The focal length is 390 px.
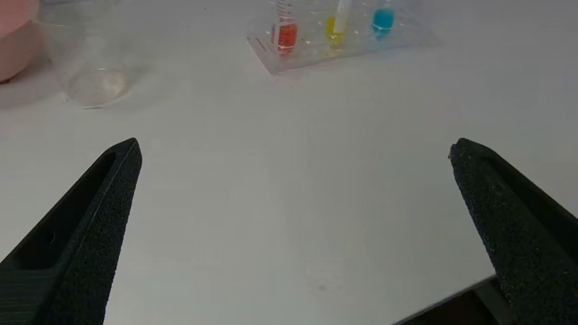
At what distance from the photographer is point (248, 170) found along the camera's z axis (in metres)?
0.391

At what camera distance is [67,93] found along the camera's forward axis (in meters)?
0.423

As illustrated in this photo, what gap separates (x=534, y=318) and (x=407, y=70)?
47.4cm

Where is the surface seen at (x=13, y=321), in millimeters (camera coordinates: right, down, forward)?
(-45, 26, 61)

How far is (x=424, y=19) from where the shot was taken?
0.605 metres

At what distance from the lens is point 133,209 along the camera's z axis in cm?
34.6

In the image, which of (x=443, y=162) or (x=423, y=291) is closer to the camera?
(x=423, y=291)

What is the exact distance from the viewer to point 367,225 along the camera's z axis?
36.5 centimetres

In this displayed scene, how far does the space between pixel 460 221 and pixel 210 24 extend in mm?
402

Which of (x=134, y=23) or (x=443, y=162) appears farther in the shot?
(x=134, y=23)

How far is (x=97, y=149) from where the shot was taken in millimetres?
386

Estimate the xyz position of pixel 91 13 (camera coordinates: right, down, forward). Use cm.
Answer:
(-21.7, -16.5, 41.5)

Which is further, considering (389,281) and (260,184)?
(260,184)

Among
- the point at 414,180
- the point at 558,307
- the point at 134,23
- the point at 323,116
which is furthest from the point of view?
the point at 134,23

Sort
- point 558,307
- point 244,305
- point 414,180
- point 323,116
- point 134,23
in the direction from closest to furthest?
point 558,307, point 244,305, point 414,180, point 323,116, point 134,23

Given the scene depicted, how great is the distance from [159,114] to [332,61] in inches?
9.20

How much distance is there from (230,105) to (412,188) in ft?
0.710

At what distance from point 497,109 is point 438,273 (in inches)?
9.83

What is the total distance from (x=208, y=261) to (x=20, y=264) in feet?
0.858

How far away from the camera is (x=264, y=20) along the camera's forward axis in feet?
1.820

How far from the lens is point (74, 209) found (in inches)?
3.40

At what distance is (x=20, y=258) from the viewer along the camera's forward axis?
72 mm

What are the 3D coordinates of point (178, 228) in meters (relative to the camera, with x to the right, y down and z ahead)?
(-0.098, 0.059, 0.341)
